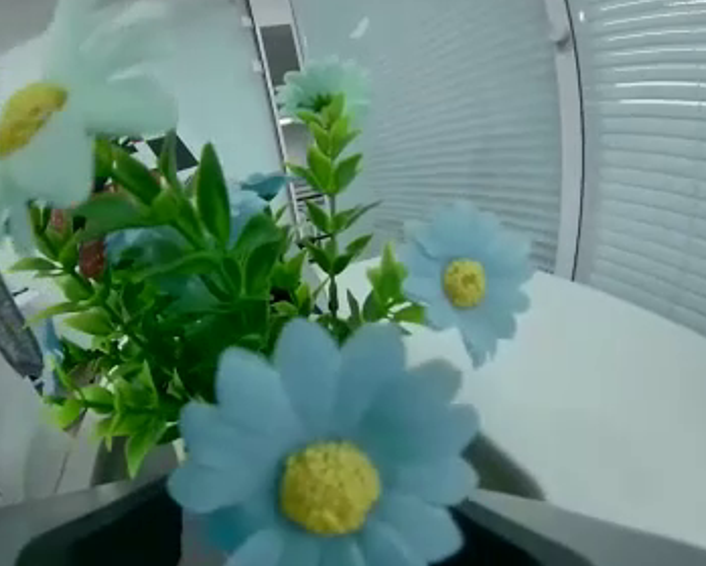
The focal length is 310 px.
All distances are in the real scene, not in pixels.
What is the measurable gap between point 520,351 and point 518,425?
9.1cm

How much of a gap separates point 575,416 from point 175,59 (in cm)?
262.0

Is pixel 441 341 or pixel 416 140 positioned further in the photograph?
pixel 416 140

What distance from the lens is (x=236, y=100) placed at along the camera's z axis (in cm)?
194.4

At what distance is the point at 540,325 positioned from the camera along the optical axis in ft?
0.967

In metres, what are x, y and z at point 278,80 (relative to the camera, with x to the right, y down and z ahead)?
(-0.476, -1.454, 1.991)

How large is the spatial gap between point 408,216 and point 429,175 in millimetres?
153

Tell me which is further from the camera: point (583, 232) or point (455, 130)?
point (455, 130)

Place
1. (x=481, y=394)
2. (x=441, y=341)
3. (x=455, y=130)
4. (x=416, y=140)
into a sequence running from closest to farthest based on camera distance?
(x=481, y=394)
(x=441, y=341)
(x=455, y=130)
(x=416, y=140)

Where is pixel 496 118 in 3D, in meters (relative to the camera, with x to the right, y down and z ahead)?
(0.267, -0.307, 0.537)

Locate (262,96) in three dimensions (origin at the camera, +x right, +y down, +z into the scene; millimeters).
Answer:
(-593, -1340, 1998)

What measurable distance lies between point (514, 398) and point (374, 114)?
2.975 ft

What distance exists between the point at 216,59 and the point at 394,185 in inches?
73.70

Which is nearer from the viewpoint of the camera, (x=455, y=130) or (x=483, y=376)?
(x=483, y=376)

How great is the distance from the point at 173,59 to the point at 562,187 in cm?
242.7

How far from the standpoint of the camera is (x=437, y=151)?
710 mm

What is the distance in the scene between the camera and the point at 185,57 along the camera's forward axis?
68.42 inches

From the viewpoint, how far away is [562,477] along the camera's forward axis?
5.50 inches

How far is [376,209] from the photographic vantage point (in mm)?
1055

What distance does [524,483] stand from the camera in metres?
0.122

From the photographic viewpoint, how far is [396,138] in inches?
32.79

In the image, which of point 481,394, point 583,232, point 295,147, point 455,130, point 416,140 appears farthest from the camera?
point 295,147

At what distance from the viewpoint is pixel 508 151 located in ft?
1.763
